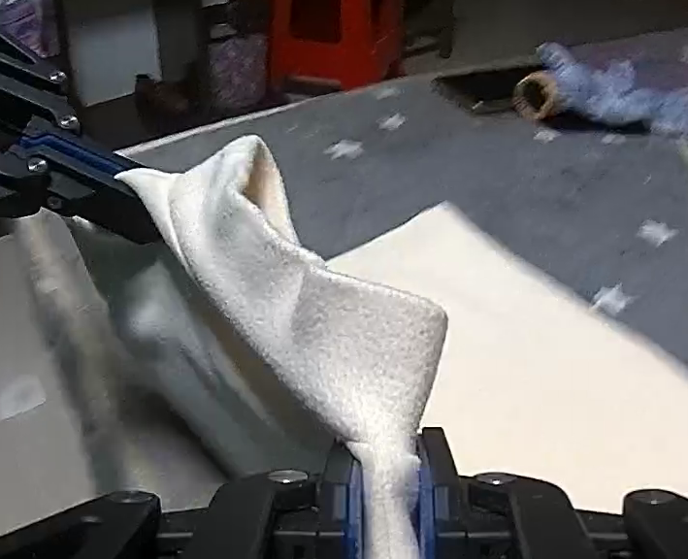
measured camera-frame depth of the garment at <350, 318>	13.6 centimetres
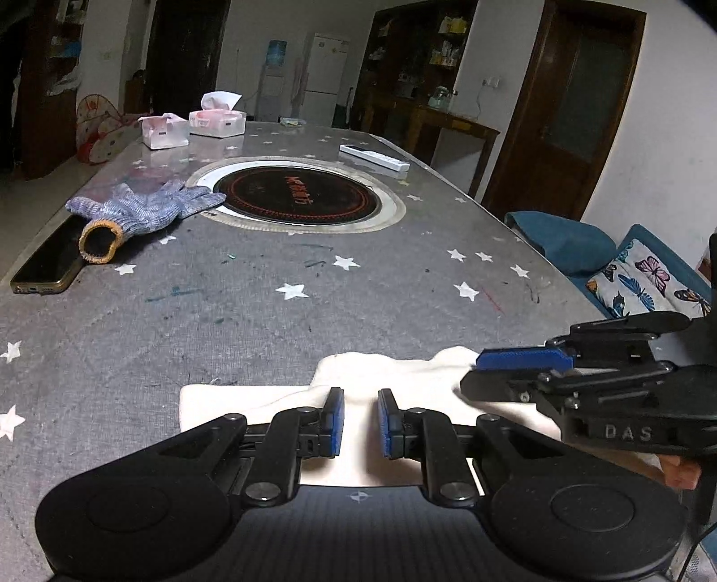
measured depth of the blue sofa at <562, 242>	108.4 centimetres
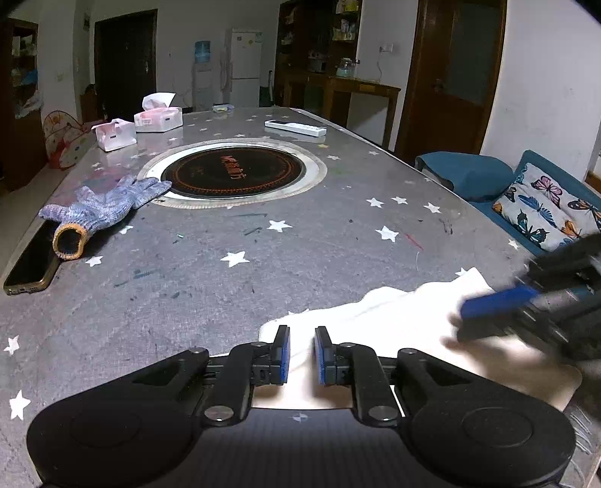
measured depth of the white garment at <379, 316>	18.8 centimetres
